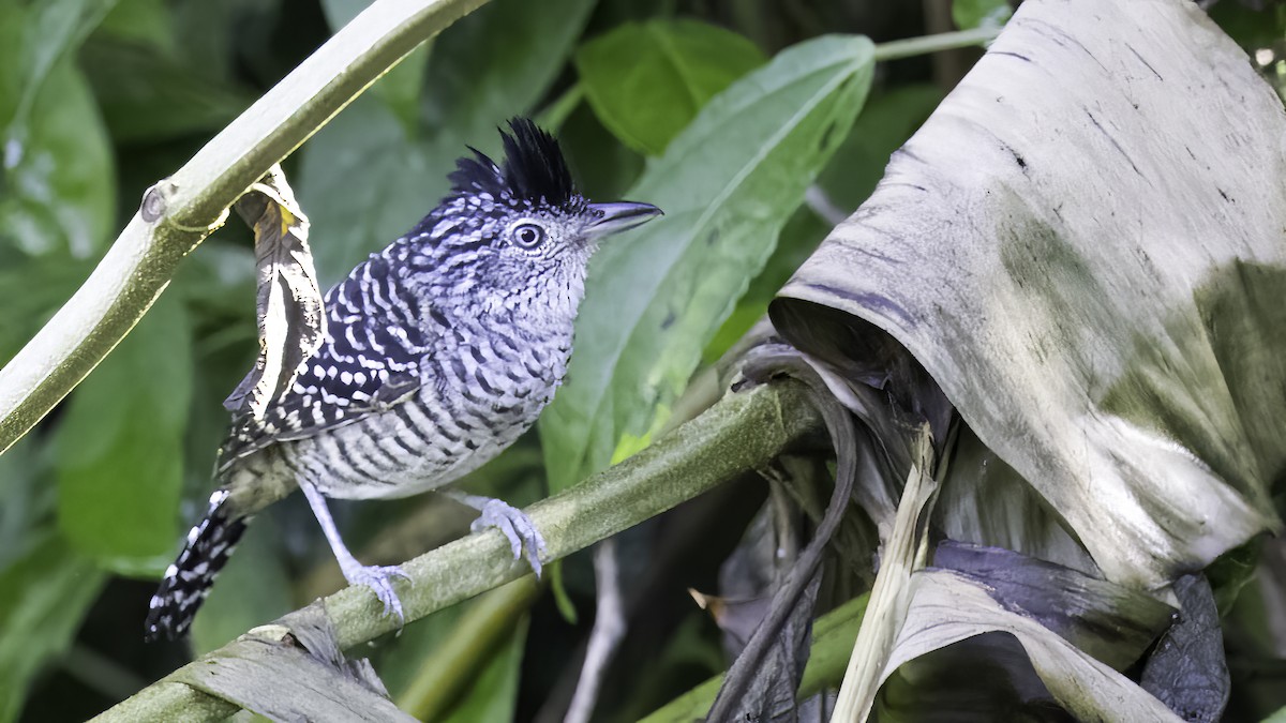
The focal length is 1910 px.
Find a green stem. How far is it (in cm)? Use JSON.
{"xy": [558, 522], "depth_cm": 38.8}
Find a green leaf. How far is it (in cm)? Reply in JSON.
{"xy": [699, 244], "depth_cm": 44.7}
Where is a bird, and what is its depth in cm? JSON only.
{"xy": [418, 368], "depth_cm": 46.1}
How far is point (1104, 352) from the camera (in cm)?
37.1
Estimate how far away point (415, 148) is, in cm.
53.8
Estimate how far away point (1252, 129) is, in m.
0.39
